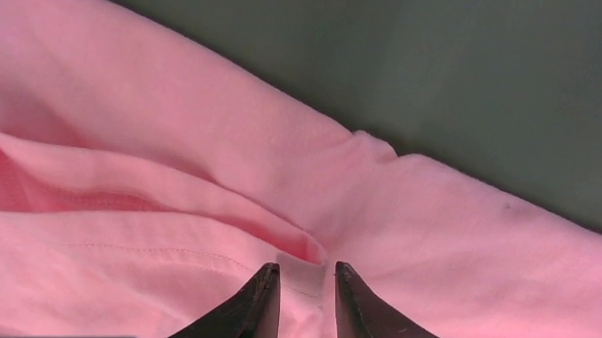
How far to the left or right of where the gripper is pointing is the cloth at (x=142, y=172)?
Left by 0.064 metres.
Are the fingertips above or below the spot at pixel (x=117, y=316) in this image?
Above.
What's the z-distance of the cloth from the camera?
0.154 metres.
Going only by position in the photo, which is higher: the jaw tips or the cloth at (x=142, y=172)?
The cloth at (x=142, y=172).
